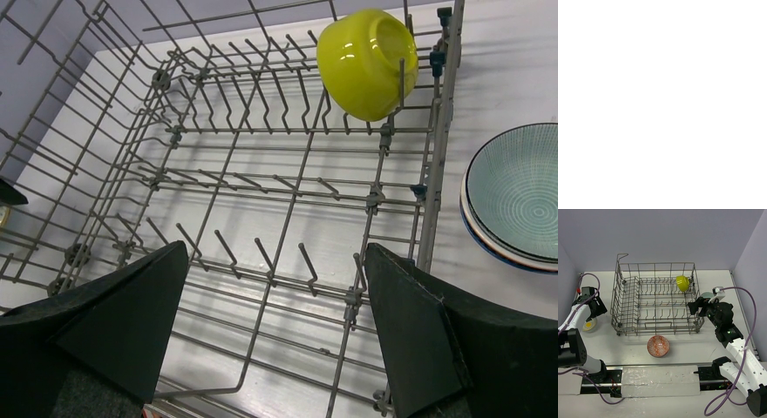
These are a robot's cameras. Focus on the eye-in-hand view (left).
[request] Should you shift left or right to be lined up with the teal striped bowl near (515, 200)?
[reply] right
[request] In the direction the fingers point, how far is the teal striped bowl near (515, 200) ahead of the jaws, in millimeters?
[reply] 100
